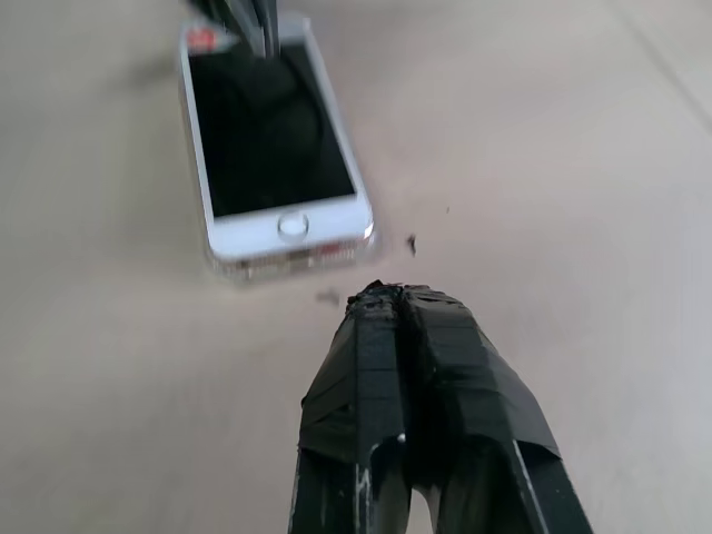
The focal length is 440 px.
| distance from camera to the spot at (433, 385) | 2.4in |
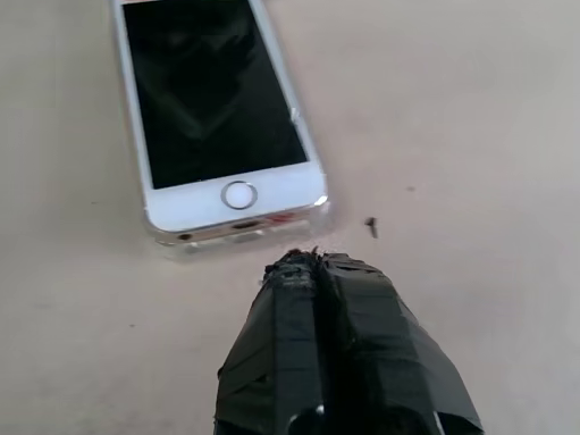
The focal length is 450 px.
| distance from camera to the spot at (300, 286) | 3.0in |
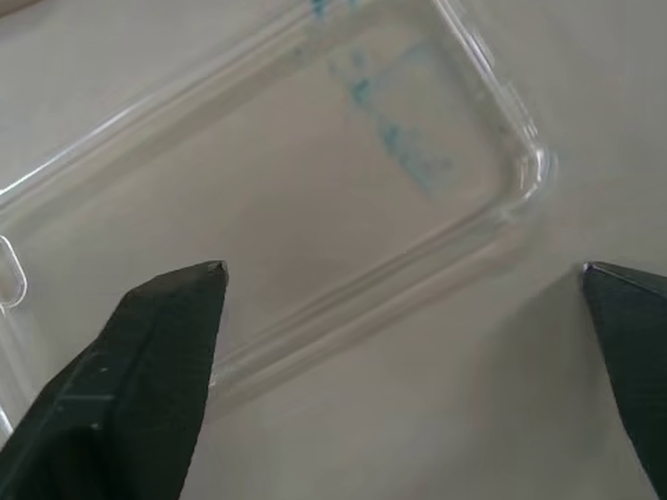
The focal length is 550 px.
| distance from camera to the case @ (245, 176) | 4.5in |
